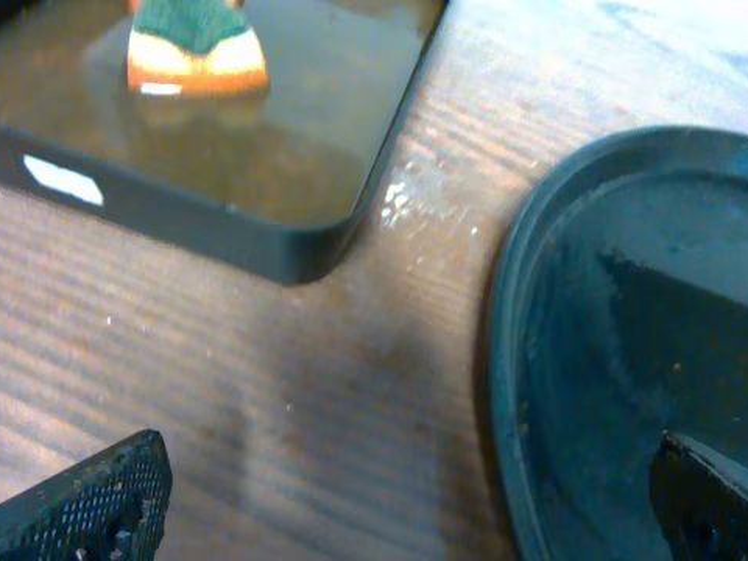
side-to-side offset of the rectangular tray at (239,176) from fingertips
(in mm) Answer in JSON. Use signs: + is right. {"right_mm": -69}
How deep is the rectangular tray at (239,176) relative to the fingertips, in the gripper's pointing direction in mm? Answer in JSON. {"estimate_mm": 132}
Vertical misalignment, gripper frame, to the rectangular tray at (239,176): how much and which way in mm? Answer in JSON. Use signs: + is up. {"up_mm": 20}
